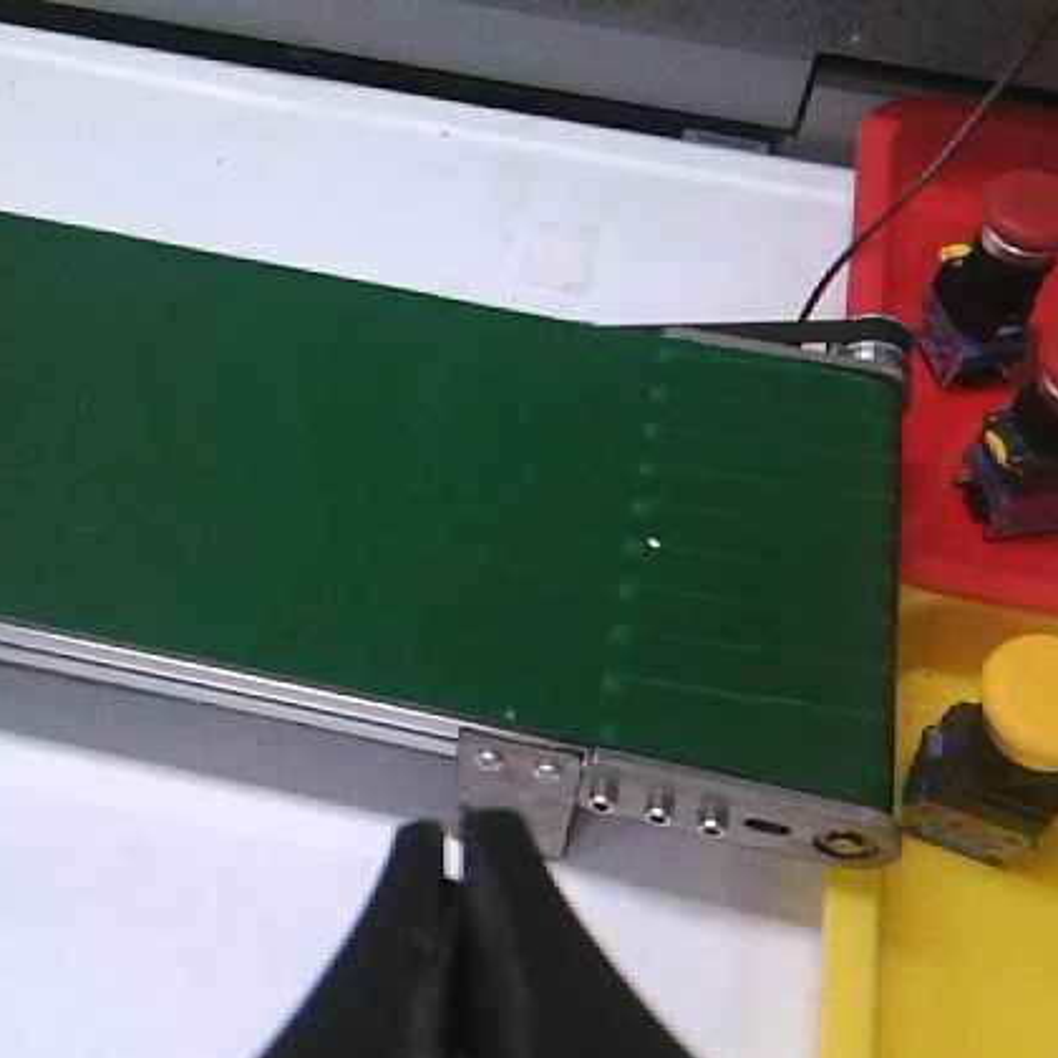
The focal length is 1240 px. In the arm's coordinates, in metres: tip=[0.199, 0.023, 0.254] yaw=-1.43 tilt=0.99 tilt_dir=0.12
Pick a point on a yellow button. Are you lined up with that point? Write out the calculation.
Yellow button: at (1054, 699)
Where the gripper would land if lowered vertically: below the picture
Gap right in the picture: about 0.152 m
Gap up in the picture: about 0.118 m
Picture right, in the arm's axes = (cos(yaw), sin(yaw)) = (cos(-1.43), sin(-1.43)) = (0.140, -0.990)
Picture up, in the arm's axes = (-sin(yaw), cos(yaw)) = (0.990, 0.140)
Move = gap right * picture right + gap up * picture up = 0.152 * (0.140, -0.990) + 0.118 * (0.990, 0.140) = (0.138, -0.134) m
New position = tip + move = (0.199, 0.023) + (0.138, -0.134) = (0.337, -0.111) m
Length of the move = sqrt(0.138^2 + (-0.134)^2) = 0.192 m
Lined up (within 0.02 m)? 0.192 >= 0.02, so no
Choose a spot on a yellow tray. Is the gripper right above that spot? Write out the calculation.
Yellow tray: at (1044, 1026)
Where the gripper would land if lowered vertically: below the picture
Gap right in the picture: about 0.164 m
Gap up in the picture: about 0.061 m
Picture right, in the arm's axes = (cos(yaw), sin(yaw)) = (cos(-1.43), sin(-1.43)) = (0.140, -0.990)
Picture up, in the arm's axes = (-sin(yaw), cos(yaw)) = (0.990, 0.140)
Move = gap right * picture right + gap up * picture up = 0.164 * (0.140, -0.990) + 0.061 * (0.990, 0.140) = (0.083, -0.154) m
New position = tip + move = (0.199, 0.023) + (0.083, -0.154) = (0.282, -0.131) m
Length of the move = sqrt(0.083^2 + (-0.154)^2) = 0.175 m
Lined up (within 0.02 m)? 0.175 >= 0.02, so no
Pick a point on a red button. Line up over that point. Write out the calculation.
Red button: at (1039, 212)
Where the gripper would land if lowered vertically: below the picture
Gap right in the picture: about 0.199 m
Gap up in the picture: about 0.303 m
Picture right, in the arm's axes = (cos(yaw), sin(yaw)) = (cos(-1.43), sin(-1.43)) = (0.140, -0.990)
Picture up, in the arm's axes = (-sin(yaw), cos(yaw)) = (0.990, 0.140)
Move = gap right * picture right + gap up * picture up = 0.199 * (0.140, -0.990) + 0.303 * (0.990, 0.140) = (0.328, -0.155) m
New position = tip + move = (0.199, 0.023) + (0.328, -0.155) = (0.527, -0.132) m
Length of the move = sqrt(0.328^2 + (-0.155)^2) = 0.363 m
Lined up already (within 0.02 m)? 0.363 >= 0.02, so no
